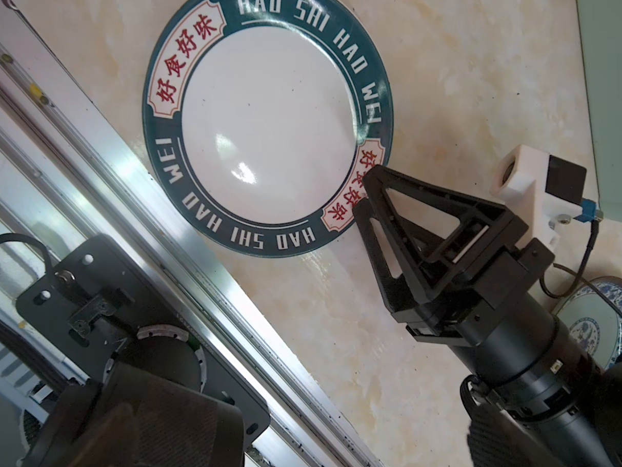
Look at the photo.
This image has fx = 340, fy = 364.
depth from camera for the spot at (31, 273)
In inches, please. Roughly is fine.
~9 inches

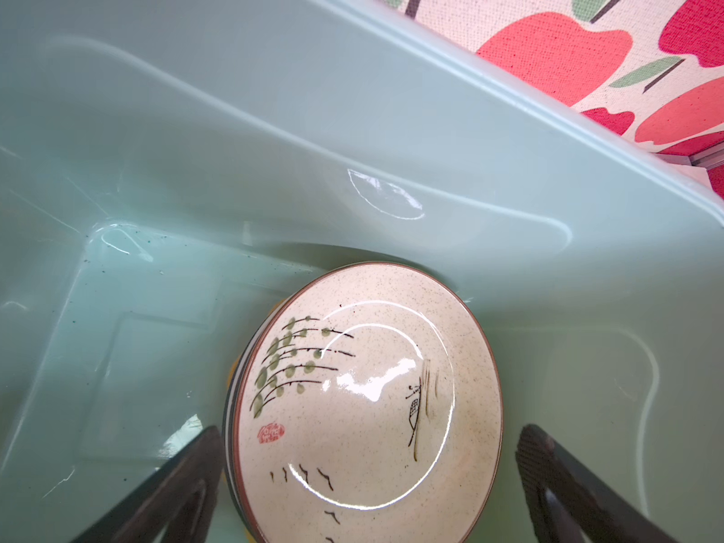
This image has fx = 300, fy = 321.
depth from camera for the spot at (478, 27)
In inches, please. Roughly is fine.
~10 inches

